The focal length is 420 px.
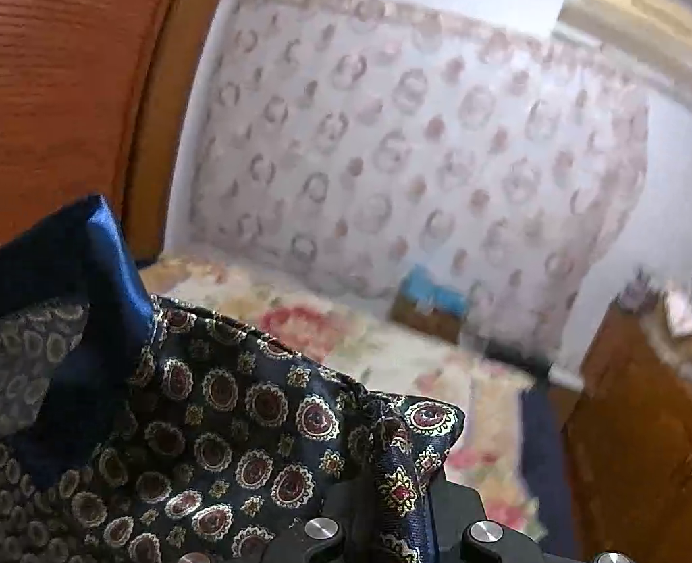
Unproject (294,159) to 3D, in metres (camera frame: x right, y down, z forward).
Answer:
(-0.276, -0.631, 2.074)

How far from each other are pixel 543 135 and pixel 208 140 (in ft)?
5.69

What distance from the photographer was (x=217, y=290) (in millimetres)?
1340

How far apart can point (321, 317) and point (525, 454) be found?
2.511ft

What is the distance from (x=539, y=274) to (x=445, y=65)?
1.12 metres

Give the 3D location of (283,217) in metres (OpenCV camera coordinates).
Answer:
(-0.330, -0.337, 2.169)

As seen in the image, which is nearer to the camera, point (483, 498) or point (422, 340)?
point (483, 498)

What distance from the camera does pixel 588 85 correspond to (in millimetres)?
1588

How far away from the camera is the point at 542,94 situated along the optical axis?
167.8 cm

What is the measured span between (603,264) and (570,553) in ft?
5.21

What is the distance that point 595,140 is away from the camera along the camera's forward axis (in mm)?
1649

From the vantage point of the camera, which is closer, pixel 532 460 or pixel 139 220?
pixel 532 460

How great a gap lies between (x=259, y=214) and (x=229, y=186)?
242 mm

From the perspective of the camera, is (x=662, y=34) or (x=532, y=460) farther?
(x=662, y=34)

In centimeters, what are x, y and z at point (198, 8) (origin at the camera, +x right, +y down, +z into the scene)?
(-79.8, -142.8, 171.9)

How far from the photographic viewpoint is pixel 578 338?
75.54 inches

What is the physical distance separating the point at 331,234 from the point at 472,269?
0.73 m

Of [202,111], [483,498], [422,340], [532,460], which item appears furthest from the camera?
[202,111]

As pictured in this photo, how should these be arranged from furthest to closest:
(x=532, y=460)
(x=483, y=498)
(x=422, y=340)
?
1. (x=422, y=340)
2. (x=532, y=460)
3. (x=483, y=498)

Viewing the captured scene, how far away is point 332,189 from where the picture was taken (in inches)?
81.34

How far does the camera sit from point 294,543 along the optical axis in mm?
70

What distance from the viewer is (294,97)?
1.99 metres

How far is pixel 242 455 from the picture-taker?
131mm
